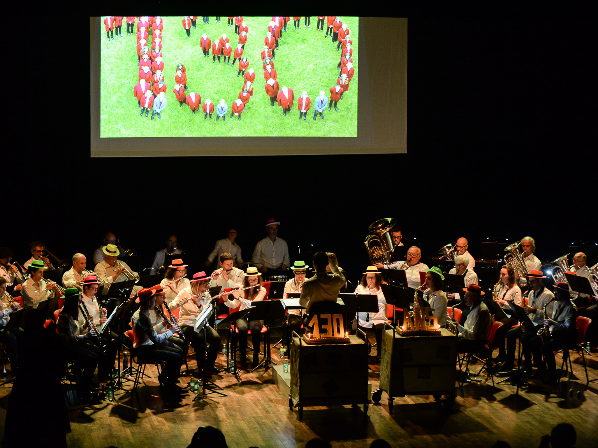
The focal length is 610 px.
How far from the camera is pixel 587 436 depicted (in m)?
5.74

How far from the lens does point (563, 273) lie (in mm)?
9007

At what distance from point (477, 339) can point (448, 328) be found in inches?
19.6

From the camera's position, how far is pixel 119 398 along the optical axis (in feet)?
21.2

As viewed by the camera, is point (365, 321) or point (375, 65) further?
point (375, 65)

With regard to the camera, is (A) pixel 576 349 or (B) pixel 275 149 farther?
(B) pixel 275 149

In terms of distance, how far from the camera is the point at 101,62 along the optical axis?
29.8 feet

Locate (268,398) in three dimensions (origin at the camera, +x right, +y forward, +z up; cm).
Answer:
(-33, 655, -189)

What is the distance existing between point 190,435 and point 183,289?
87.0 inches

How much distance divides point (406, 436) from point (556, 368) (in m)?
2.85

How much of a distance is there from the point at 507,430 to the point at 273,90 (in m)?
5.94

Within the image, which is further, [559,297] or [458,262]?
[458,262]

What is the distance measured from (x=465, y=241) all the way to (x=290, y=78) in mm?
3730

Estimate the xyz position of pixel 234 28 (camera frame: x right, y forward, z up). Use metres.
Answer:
(-1.00, 9.26, 3.00)

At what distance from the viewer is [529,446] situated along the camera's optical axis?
550cm

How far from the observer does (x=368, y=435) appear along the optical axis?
222 inches

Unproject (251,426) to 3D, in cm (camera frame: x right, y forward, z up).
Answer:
(-45, 579, -194)

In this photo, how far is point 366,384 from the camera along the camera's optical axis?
5.94 m

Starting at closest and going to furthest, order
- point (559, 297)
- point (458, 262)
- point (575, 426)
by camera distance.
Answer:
1. point (575, 426)
2. point (559, 297)
3. point (458, 262)

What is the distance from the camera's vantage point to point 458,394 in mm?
6716

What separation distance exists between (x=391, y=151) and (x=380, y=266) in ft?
6.54

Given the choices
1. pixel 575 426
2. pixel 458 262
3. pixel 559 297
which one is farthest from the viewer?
pixel 458 262

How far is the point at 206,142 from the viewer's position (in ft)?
31.4
